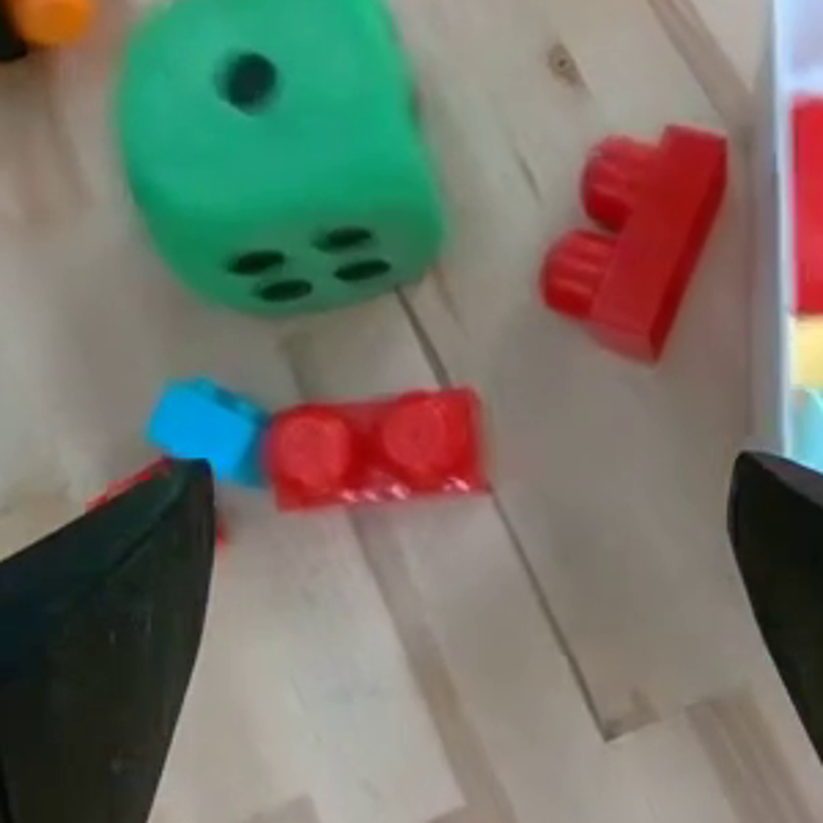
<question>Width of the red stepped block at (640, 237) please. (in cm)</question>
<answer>That'd be about 3.7cm.</answer>
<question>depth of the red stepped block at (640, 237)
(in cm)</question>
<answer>Estimated at 25.2cm.</answer>
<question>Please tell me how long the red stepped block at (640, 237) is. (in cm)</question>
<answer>I'd say 6.5cm.</answer>
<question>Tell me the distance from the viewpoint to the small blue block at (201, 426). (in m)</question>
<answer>Roughly 0.266m.</answer>
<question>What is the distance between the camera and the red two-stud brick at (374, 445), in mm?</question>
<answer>I'd say 253mm.</answer>
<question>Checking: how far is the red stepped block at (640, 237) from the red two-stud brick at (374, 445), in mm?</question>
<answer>Somewhere around 96mm.</answer>
